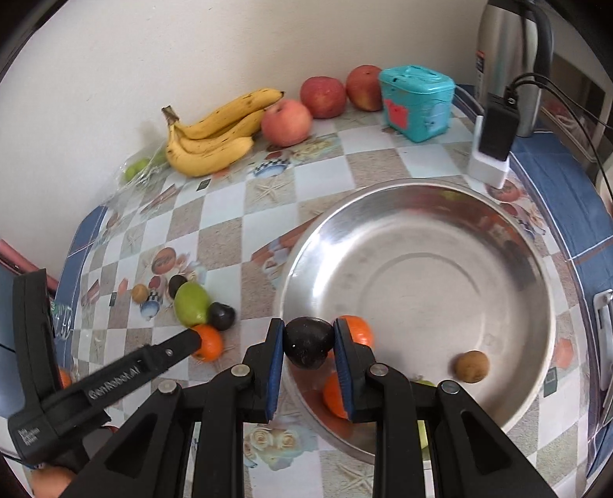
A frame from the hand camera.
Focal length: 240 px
What's the distance from my viewpoint to the point at (238, 146)?
323mm, roughly.
Which of these is closer to the viewer: the point at (406, 388) or the point at (470, 303)?
Should be the point at (406, 388).
how much further is the point at (107, 231) than the point at (337, 278) from the cam
Around 196mm, I think.
